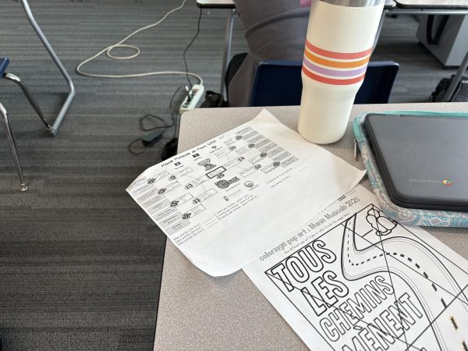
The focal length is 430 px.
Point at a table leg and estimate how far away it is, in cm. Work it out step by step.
Location: (227, 48)
Opposite edges: (221, 94), (232, 9)
Apparent span = √((232 − 221)² + (94 − 9)²) = 86 px
Physical span ≈ 34.0 cm
Depth = focal length × physical span ÷ apparent span = 430 × 34.0 ÷ 86 = 170.0 cm
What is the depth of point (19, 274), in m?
1.46
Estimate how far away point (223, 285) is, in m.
0.66
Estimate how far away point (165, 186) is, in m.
0.78
